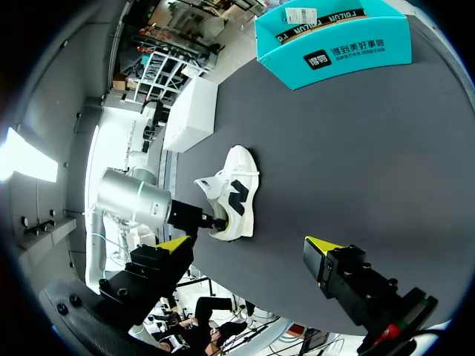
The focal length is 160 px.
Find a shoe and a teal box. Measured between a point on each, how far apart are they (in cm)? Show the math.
Shoe: at (230, 190), depth ≈ 42.9 cm
Teal box: at (314, 62), depth ≈ 26.6 cm
Difference in the image plane ≈ 37.3 cm
Depth difference = 42.9 - 26.6 = 16.3 cm
Distance = √(difference in the image plane² + depth difference²) = √(37.3² + 16.3²) = 40.7 cm
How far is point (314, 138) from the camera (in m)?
0.35
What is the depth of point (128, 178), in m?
0.27
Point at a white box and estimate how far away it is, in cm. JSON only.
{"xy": [190, 124], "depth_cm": 59.1}
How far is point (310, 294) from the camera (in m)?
0.30
